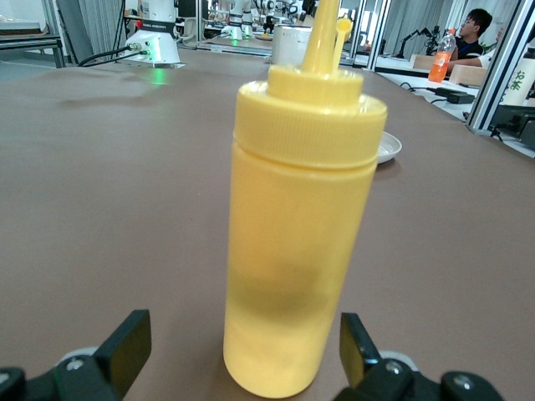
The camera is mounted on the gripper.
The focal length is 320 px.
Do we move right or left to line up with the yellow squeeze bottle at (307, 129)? right
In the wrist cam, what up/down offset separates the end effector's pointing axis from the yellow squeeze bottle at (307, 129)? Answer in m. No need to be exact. 0.09 meters up
